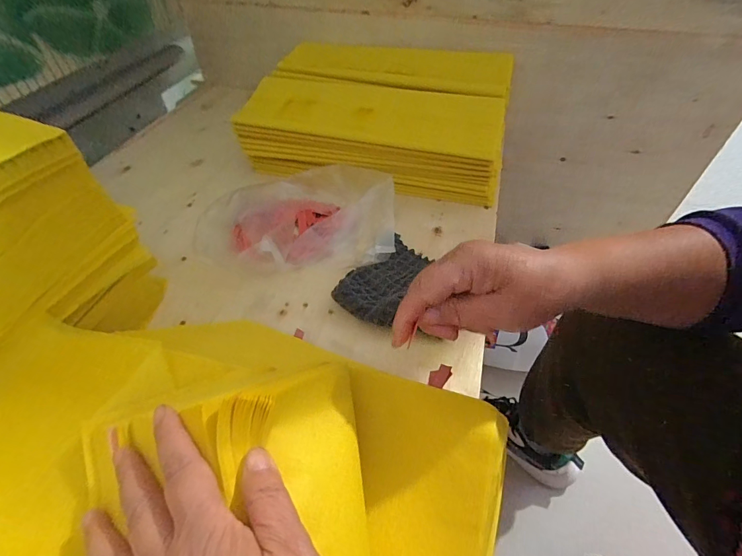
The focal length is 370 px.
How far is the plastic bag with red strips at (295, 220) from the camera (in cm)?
45.1
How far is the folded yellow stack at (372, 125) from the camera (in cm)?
57.9
